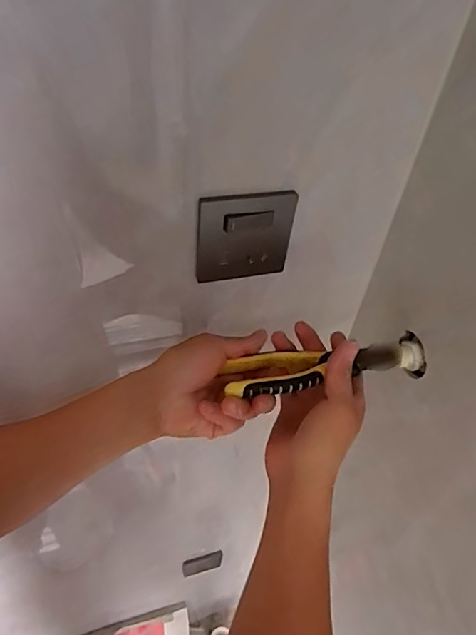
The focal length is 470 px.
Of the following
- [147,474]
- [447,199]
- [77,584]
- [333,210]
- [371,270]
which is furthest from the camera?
[147,474]

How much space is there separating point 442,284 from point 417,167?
0.346 ft

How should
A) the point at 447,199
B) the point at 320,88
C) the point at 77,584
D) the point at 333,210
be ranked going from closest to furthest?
the point at 320,88
the point at 447,199
the point at 333,210
the point at 77,584

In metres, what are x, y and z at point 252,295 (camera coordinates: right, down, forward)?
(0.015, -0.022, 0.474)

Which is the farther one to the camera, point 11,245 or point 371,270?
point 371,270

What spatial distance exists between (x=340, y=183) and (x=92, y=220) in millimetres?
218

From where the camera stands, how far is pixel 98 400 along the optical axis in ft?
1.339

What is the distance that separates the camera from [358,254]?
481 millimetres

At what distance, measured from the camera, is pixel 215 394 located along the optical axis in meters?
0.440

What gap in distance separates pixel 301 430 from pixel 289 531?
83 mm

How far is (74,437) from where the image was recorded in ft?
1.311

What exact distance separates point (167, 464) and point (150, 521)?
19.6 centimetres

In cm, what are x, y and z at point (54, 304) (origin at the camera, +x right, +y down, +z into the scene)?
(-16.2, -1.2, 41.7)

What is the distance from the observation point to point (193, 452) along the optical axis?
1.714 metres

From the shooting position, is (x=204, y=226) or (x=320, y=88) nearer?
(x=320, y=88)

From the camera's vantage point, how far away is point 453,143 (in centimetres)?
37.0

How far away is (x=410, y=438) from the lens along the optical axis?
19.95 inches

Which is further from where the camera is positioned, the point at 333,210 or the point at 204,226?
the point at 333,210

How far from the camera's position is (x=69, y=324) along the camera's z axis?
1.429 feet

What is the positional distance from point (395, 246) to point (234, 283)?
16.3 centimetres

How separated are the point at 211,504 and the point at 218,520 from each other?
6.0cm

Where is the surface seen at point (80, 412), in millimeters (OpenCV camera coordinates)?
(-135, 81, 405)

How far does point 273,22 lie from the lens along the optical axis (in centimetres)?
30.7
